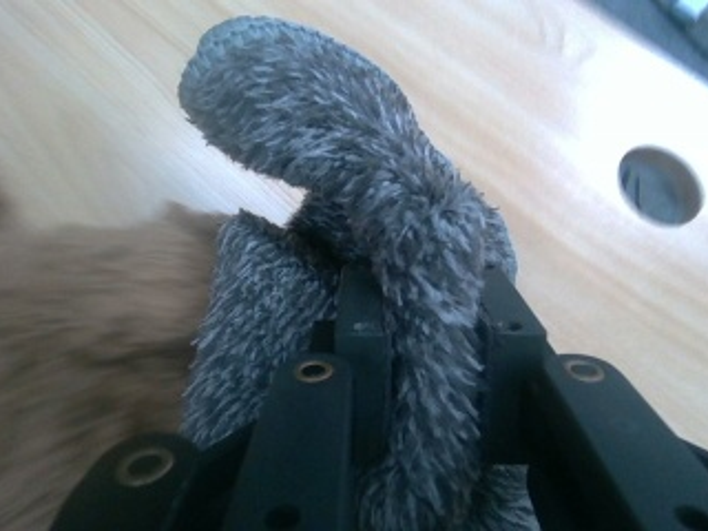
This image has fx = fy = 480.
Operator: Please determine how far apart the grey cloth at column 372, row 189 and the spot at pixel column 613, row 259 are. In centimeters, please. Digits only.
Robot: 19.3
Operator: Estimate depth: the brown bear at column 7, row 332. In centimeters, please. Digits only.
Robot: 18.9
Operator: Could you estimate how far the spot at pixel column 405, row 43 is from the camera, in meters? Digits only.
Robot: 0.268
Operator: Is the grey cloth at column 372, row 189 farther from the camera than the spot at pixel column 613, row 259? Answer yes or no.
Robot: no
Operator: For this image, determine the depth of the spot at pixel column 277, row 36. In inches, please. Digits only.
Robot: 3.9
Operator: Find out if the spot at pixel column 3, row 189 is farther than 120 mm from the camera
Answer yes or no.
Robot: yes
